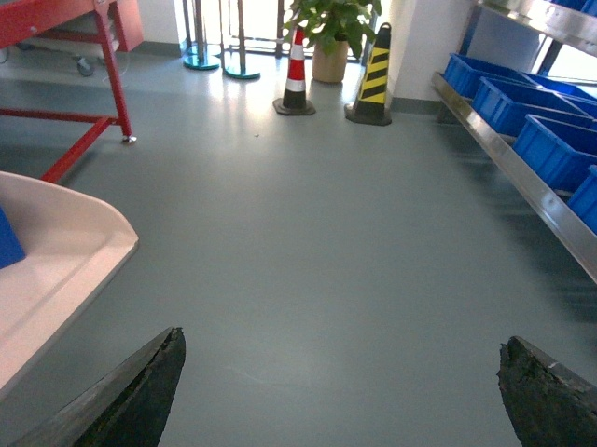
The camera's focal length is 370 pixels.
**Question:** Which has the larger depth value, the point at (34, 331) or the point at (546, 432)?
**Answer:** The point at (34, 331), I'd say.

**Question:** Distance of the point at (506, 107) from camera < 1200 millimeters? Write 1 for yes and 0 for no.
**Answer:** 0

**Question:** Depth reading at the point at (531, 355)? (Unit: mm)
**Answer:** Depth: 93 millimeters.

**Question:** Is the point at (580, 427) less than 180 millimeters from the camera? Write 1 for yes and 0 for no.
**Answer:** 1

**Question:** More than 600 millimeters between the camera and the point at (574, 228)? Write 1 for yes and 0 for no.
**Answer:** 1

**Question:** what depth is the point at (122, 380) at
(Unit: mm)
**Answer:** Somewhere near 76 millimeters.

